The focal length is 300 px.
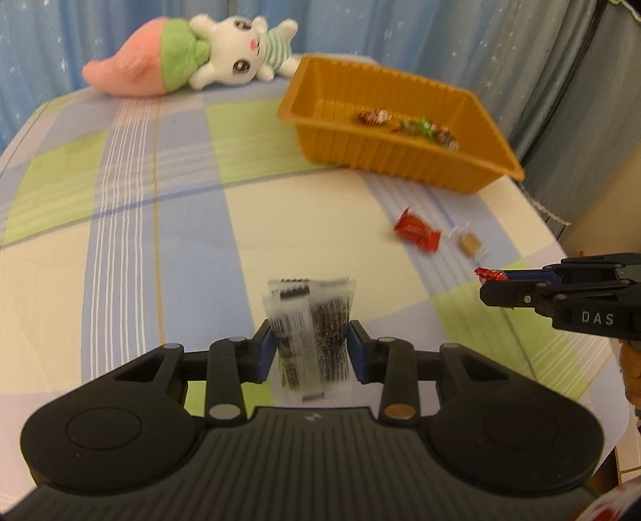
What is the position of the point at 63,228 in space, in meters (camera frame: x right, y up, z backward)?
(-0.266, 0.028, -0.236)

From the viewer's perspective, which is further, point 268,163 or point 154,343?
point 268,163

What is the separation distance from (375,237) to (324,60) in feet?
0.935

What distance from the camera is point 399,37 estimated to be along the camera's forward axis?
0.670 m

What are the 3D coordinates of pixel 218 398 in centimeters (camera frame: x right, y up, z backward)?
(-2.3, -3.5, -6.6)

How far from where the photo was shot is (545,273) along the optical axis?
0.173 metres

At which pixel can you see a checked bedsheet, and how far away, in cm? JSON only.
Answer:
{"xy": [167, 224], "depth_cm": 25.6}

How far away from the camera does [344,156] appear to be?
1.000 feet

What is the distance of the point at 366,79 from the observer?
1.262 ft

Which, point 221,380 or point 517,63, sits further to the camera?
point 517,63

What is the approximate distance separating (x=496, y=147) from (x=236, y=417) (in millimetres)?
390

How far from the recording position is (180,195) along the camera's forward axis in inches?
10.92

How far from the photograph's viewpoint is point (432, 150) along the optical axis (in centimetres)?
25.9

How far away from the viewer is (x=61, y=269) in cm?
21.2

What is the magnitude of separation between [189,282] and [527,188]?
1368 mm

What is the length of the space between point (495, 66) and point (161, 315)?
1268 millimetres

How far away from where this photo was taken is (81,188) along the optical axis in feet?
0.883
